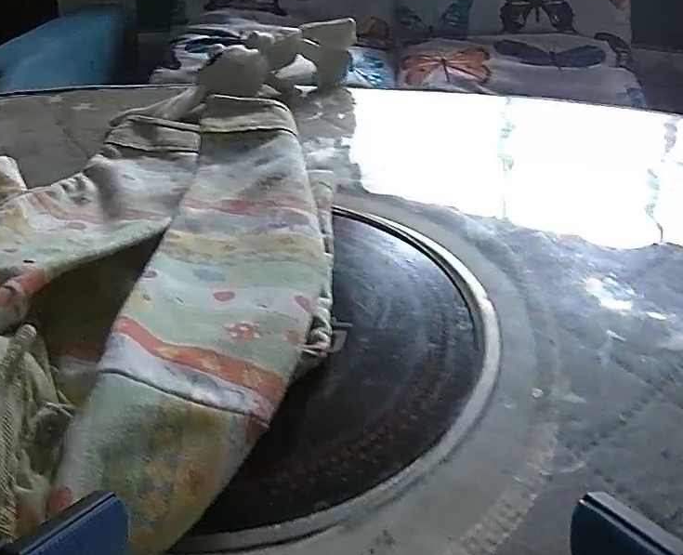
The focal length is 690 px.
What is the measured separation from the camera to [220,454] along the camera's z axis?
0.695 ft

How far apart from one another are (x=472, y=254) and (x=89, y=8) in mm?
1754

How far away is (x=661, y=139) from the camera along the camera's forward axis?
493mm

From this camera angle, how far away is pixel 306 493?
8.80 inches

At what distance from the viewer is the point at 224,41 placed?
1.623 meters

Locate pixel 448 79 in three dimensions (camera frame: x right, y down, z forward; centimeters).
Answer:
(24.1, -45.2, 151.2)

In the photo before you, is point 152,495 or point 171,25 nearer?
point 152,495

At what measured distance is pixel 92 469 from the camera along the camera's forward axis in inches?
6.89

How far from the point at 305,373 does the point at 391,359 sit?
37 mm

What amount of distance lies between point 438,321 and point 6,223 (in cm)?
22.6

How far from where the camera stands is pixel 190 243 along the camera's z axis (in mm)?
316

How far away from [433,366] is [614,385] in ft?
0.247

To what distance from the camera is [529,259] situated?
0.343 meters

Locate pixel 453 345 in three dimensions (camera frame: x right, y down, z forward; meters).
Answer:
(0.048, 0.029, 0.290)

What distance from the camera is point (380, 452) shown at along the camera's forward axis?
239 mm

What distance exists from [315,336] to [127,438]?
0.109 meters

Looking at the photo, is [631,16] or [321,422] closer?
[321,422]

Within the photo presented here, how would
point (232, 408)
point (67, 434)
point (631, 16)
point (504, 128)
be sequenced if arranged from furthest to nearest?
point (631, 16) → point (504, 128) → point (232, 408) → point (67, 434)

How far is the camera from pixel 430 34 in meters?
1.634

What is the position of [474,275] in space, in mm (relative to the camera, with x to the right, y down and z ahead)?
(65, -1, 333)

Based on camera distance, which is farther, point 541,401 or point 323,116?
point 323,116

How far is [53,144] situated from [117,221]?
19.6 cm

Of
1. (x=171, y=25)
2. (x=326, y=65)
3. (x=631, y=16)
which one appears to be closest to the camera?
(x=326, y=65)
